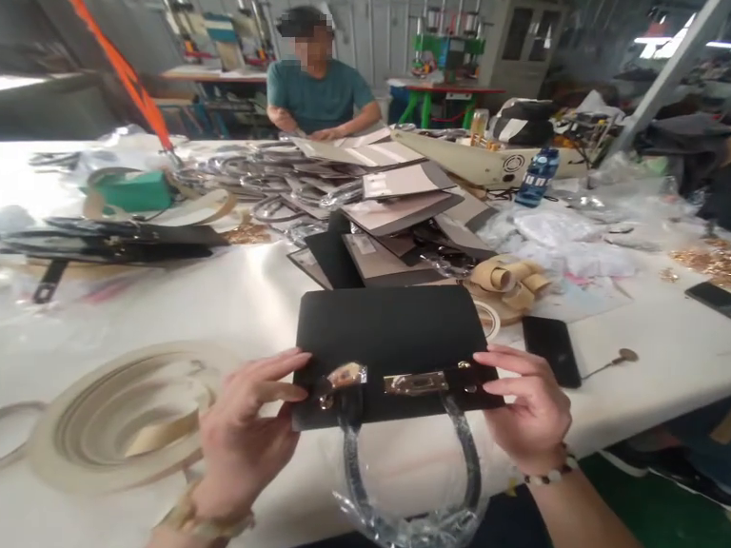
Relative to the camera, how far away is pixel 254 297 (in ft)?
1.891

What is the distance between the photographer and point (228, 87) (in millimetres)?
3111

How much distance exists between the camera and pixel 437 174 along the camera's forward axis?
1.822 ft

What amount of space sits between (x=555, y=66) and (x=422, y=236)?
5.386 meters

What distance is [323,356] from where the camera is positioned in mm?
289

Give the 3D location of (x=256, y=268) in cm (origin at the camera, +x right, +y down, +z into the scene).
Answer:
(-21.0, -1.8, 64.4)

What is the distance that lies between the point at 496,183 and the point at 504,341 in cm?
72.2

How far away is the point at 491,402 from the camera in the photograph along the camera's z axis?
0.846ft

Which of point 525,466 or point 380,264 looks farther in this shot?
point 380,264

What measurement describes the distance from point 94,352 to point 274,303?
24.3 cm

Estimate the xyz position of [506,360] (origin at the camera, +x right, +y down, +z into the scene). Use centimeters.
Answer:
(12.8, 10.5, 26.3)

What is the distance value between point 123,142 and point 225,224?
0.501 m

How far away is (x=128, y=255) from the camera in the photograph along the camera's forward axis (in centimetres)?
59.2

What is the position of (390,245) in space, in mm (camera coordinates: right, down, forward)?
(50, -75, 571)

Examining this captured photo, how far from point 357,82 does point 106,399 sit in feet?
5.751

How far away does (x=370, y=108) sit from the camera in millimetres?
1554

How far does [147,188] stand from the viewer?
832 millimetres

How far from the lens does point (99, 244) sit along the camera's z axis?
0.626 metres

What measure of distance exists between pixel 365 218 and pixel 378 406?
15.57 inches
